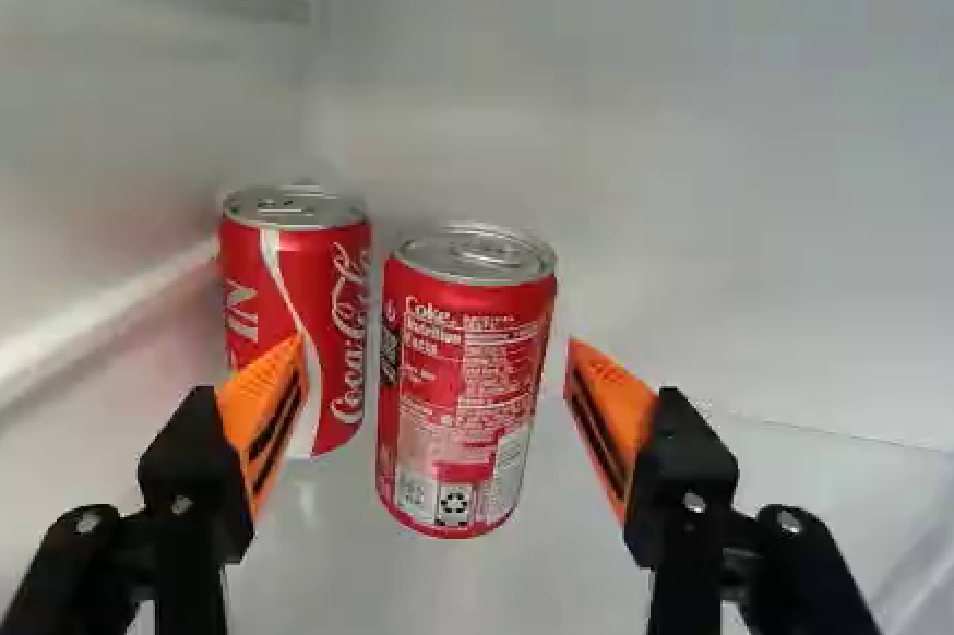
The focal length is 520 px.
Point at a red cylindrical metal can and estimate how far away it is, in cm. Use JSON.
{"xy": [470, 286], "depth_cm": 15.4}
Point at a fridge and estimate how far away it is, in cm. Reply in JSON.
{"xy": [728, 7], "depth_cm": 22.6}
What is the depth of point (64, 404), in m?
0.152
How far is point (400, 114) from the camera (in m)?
0.270
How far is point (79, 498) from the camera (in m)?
0.163
